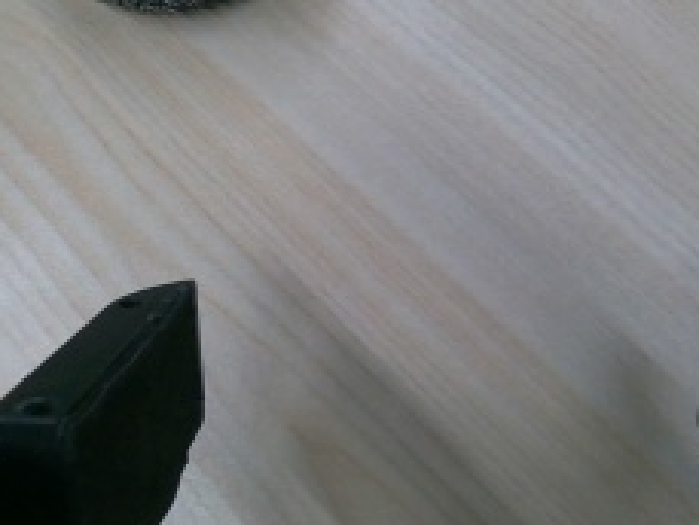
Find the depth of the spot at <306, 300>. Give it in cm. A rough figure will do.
13 cm.

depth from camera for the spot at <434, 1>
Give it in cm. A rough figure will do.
13 cm.

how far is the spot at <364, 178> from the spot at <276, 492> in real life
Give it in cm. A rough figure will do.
6 cm.

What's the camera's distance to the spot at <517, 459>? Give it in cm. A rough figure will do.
11 cm.

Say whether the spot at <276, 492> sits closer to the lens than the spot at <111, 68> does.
Yep.

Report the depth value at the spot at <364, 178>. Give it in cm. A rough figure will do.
13 cm.

